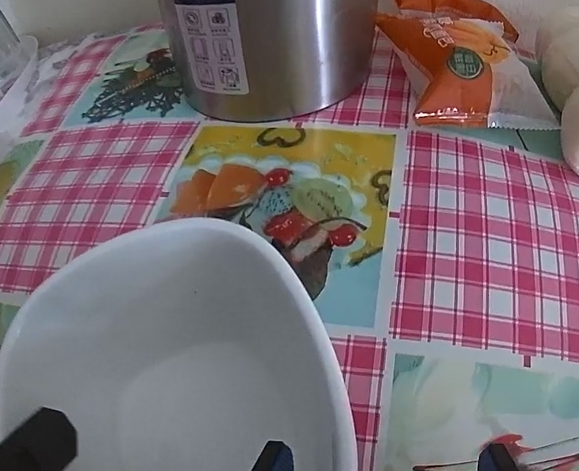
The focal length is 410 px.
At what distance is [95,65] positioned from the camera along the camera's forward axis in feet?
1.01

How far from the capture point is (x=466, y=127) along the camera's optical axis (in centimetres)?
22.2

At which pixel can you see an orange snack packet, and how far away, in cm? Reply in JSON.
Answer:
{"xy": [456, 63], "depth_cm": 19.6}

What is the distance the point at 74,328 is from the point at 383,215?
0.14 meters

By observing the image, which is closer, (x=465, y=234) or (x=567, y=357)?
(x=567, y=357)

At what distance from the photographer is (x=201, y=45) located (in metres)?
0.20

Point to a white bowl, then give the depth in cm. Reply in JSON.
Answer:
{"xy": [172, 377], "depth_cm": 15.5}

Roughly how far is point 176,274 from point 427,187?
0.13 m

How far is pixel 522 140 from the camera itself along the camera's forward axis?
0.22 m

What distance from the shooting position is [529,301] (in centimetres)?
16.0

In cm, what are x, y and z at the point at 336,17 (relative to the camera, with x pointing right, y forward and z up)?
(1.7, 19.8, 11.8)

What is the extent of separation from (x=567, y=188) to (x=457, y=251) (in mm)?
87

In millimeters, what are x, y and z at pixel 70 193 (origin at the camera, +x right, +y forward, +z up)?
(-133, 226, 33)

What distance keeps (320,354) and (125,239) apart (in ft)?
0.23

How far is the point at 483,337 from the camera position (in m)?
0.15

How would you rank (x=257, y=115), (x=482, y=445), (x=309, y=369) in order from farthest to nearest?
(x=257, y=115) > (x=482, y=445) > (x=309, y=369)

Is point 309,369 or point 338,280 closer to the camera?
point 309,369

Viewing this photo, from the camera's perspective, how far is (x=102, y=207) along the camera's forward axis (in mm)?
216

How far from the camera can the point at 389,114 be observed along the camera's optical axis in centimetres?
23.3
